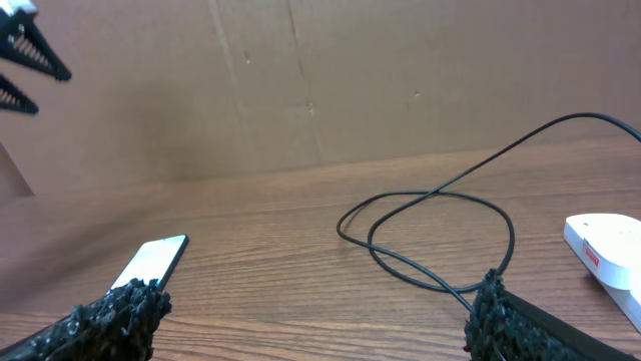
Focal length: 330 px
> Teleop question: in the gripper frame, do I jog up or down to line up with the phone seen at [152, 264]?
down
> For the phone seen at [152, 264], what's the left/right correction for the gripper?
231 mm to the left
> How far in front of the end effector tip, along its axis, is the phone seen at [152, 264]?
285 mm
